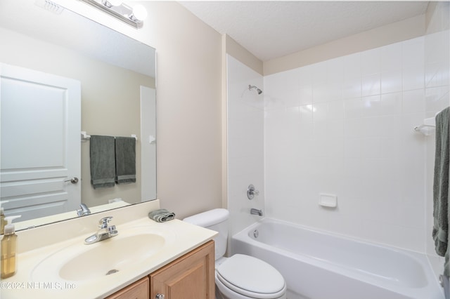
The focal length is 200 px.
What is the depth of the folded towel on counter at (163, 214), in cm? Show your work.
Edge pixels: (148, 215), (175, 215)
True size ~ 17.2 cm
Size in pixels = 175 - 148 = 27 px
Depth = focal length * true size / size in pixels = 200 * 17.2 / 27 = 127.4 cm
